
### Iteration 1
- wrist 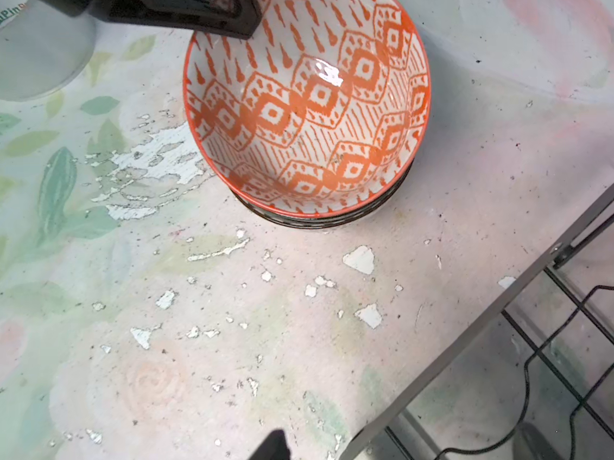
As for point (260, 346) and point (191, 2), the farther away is point (260, 346).
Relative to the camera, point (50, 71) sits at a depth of 0.323 m.
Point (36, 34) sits 0.305 m from the camera.
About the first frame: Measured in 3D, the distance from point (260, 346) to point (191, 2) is 0.175 m.
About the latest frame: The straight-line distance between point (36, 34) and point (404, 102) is 0.262 m.

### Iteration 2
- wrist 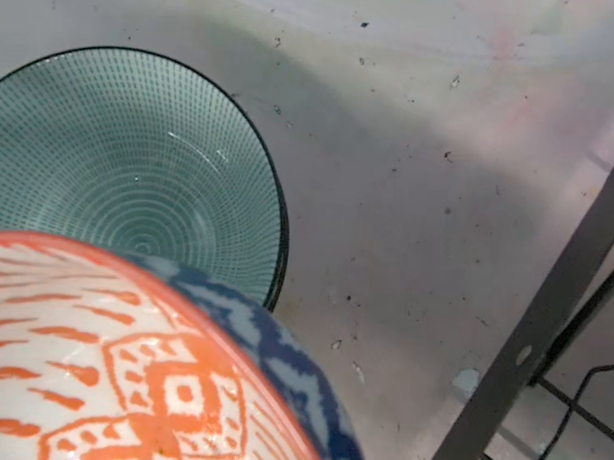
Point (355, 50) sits 0.284 m from the camera.
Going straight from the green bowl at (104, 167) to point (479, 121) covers 0.173 m.
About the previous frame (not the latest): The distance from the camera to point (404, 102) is 0.193 m.

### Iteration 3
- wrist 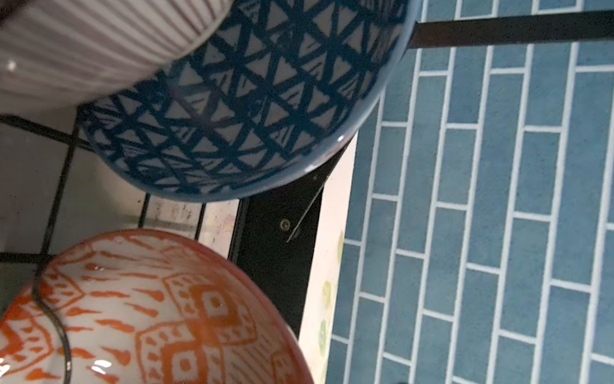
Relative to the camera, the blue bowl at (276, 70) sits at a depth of 0.156 m.
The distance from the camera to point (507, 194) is 0.447 m.
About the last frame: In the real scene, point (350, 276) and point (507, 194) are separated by 0.211 m, point to point.
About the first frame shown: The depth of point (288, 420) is 0.227 m.
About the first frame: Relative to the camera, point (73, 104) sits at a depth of 0.327 m.
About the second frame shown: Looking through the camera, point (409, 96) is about 0.277 m away.
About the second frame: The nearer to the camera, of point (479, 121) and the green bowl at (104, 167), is the green bowl at (104, 167).
